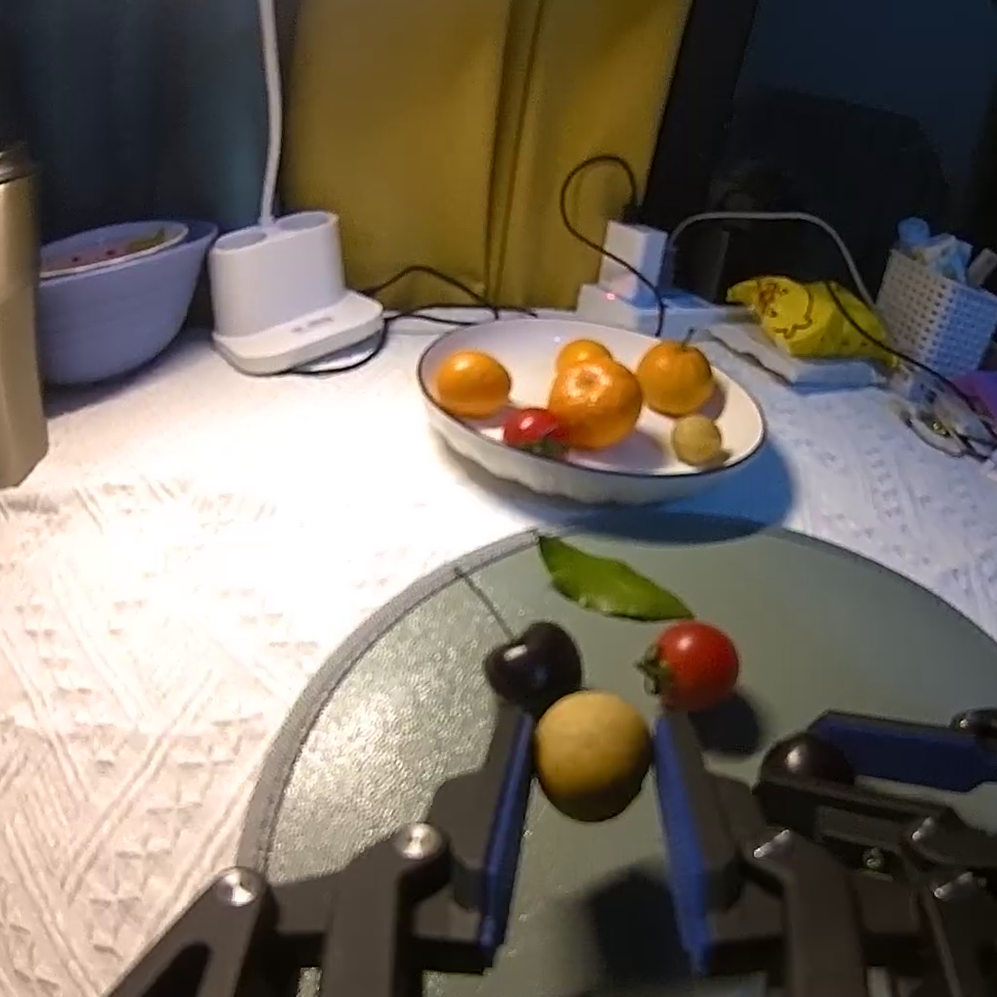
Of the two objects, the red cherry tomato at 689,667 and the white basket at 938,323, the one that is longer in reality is the white basket.
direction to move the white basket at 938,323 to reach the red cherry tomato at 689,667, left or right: left
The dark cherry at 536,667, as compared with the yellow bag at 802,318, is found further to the left in the image.
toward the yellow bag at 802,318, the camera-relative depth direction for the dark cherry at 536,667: farther
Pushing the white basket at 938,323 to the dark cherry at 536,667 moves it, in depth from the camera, closer
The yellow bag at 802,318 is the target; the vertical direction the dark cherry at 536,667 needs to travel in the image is up.
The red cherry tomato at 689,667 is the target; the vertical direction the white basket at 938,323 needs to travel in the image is down.
